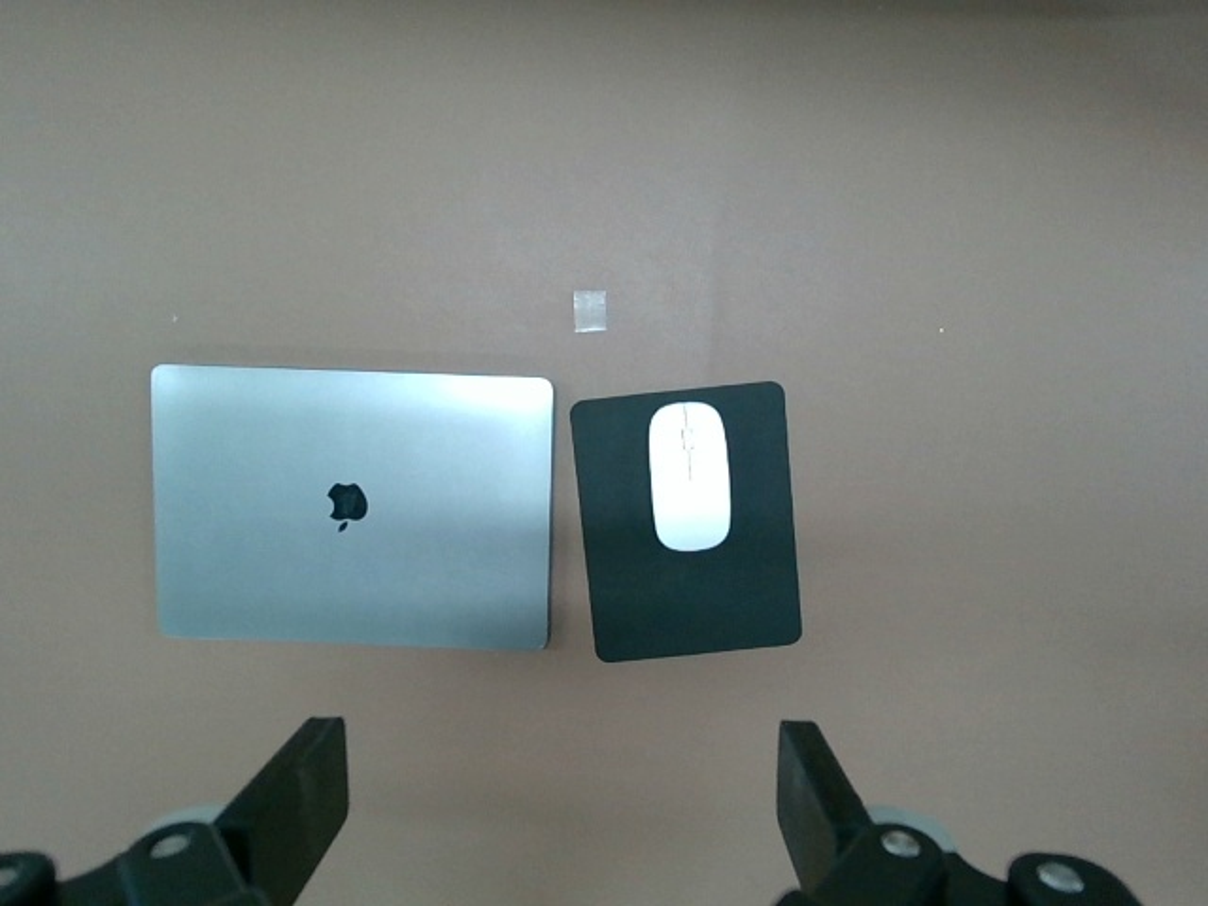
For my lab report, what is the width of the mouse @ 689,457 (cm)?
5.9 centimeters

how big is the mouse @ 689,457 lengthwise
(Unit: cm)
11.5 centimeters

What's the range from the camera to the mouse @ 689,457 (cm)?
55.8 centimeters

